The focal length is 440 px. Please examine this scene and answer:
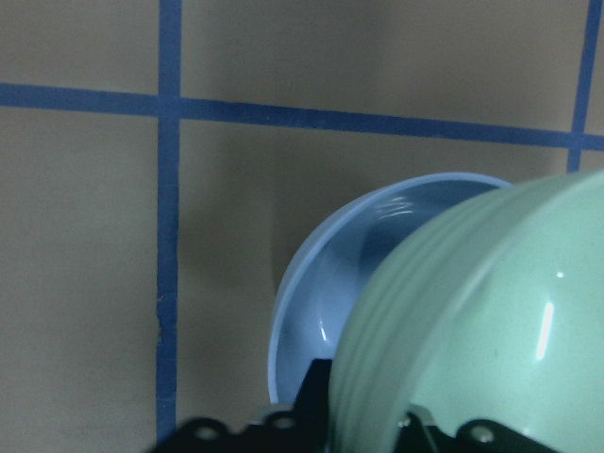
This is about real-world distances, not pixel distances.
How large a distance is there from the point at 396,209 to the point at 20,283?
0.19 m

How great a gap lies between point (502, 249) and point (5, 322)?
220 mm

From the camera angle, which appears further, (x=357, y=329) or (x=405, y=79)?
(x=405, y=79)

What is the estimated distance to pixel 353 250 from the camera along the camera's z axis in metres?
0.23

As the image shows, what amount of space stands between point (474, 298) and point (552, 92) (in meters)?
0.17

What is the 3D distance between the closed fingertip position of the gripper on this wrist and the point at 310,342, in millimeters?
66

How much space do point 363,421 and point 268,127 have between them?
15.7cm

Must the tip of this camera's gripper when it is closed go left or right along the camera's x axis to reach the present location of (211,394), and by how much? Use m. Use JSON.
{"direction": "left", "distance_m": 0.063}

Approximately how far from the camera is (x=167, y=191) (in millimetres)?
216

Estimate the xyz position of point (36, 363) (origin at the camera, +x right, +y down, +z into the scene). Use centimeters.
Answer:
(-13.1, 6.6, 21.4)

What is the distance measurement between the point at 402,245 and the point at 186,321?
140mm

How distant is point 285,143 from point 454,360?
12.9 cm

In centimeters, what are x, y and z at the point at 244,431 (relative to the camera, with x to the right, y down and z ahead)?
(-1.5, 5.1, 10.9)

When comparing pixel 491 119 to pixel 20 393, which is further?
pixel 491 119

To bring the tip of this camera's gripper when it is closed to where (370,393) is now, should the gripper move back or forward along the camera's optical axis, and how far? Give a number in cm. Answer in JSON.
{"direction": "back", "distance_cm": 5.7}

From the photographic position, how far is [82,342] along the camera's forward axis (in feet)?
0.71

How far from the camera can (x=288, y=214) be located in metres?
0.23

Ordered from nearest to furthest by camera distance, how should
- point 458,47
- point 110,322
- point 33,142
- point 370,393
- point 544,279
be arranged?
1. point 370,393
2. point 544,279
3. point 33,142
4. point 110,322
5. point 458,47

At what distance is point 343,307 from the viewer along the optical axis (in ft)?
0.77

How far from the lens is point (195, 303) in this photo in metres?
0.23

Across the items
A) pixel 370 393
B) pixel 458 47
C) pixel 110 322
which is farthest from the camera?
pixel 458 47

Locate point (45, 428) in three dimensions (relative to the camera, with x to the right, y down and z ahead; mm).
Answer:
(-131, 101, 220)

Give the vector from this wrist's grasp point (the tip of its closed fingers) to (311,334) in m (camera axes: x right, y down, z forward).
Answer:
(-0.009, -0.003, 0.066)

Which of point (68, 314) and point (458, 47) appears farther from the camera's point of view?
point (458, 47)

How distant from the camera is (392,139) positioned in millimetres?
240

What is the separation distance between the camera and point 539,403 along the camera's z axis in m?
0.17

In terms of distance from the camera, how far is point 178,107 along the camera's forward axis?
0.21 meters
